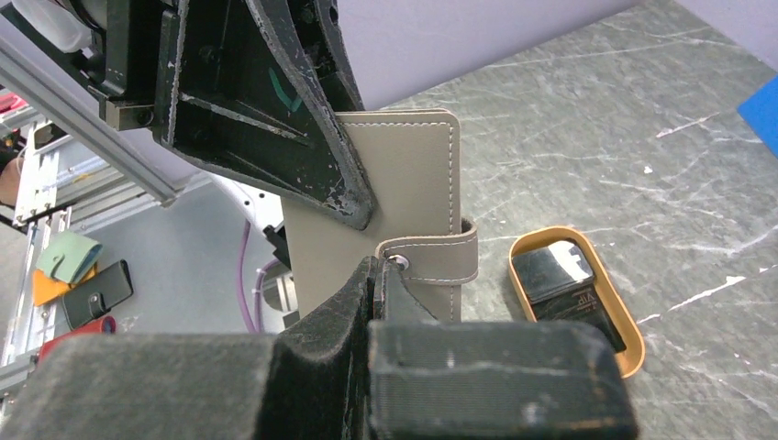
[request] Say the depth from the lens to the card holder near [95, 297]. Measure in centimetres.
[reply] 62.7 centimetres
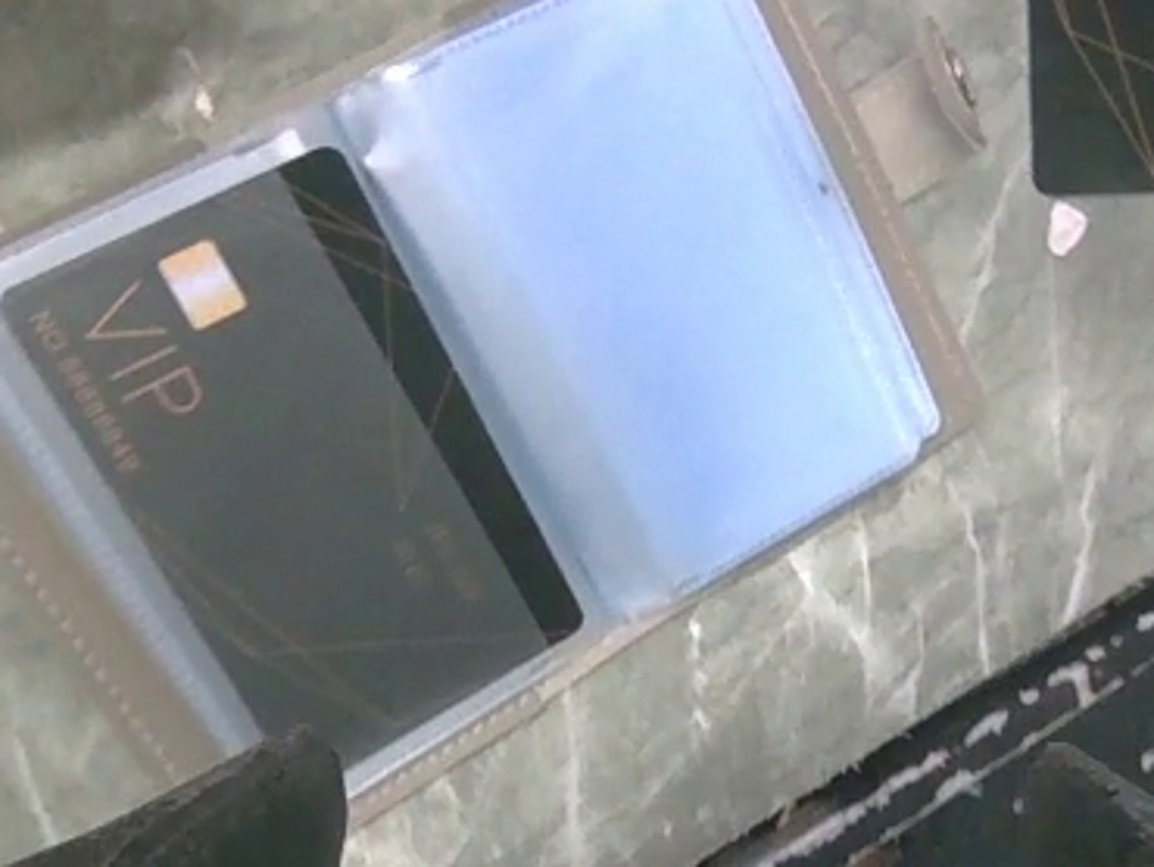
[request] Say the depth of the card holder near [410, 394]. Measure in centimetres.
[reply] 21.1 centimetres
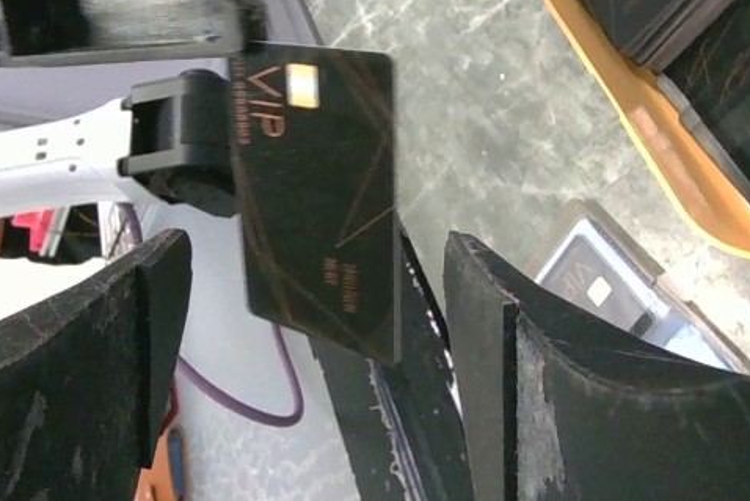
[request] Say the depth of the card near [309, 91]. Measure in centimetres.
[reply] 17.4 centimetres
